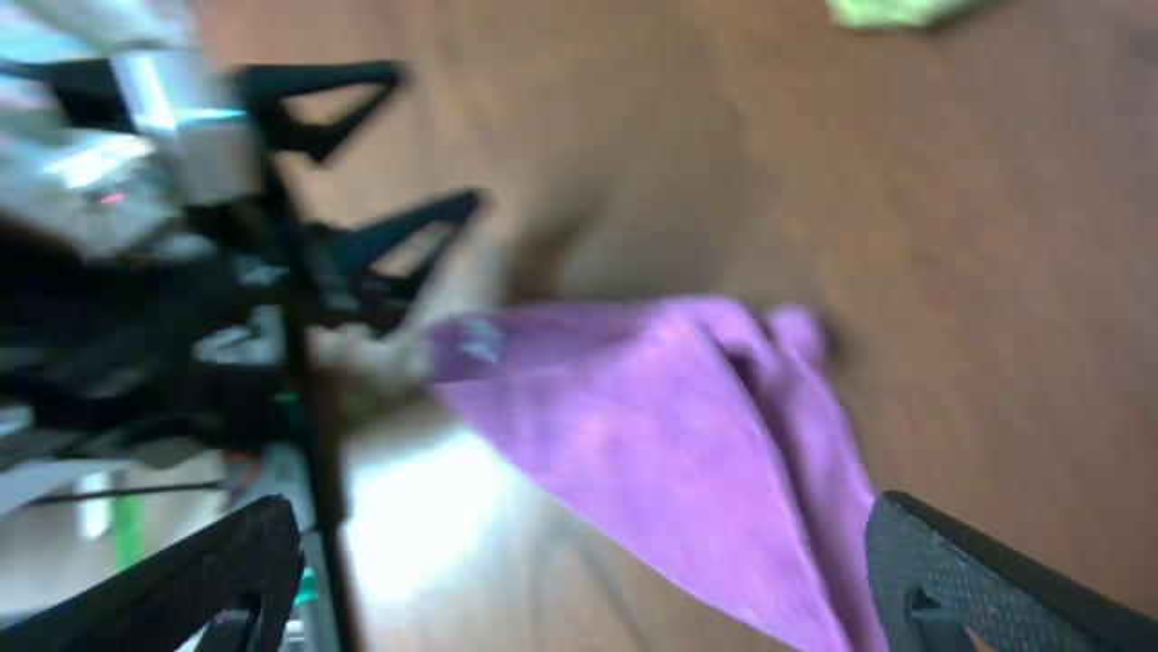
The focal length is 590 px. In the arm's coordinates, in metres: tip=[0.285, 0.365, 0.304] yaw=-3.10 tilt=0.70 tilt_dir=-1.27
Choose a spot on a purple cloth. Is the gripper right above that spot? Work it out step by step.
Purple cloth: at (657, 406)
Where the gripper would land: (675, 489)
Gap right in the image ≈ -0.011 m
Gap up in the image ≈ 0.054 m
Image right, in the arm's axes = (cos(yaw), sin(yaw)) = (cos(-3.10), sin(-3.10)) = (-0.999, -0.042)
Image up, in the arm's axes = (-sin(yaw), cos(yaw)) = (0.042, -0.999)
Move = gap right × image right + gap up × image up = -0.011 × (-0.999, -0.042) + 0.054 × (0.042, -0.999) = (0.013, -0.053) m
New position = tip + move = (0.285, 0.365) + (0.013, -0.053) = (0.298, 0.312) m
Distance to move = √(0.013² + (-0.053)²) = 0.055 m
Lined up (within 0.02 m)? 0.055 ≥ 0.02, so no
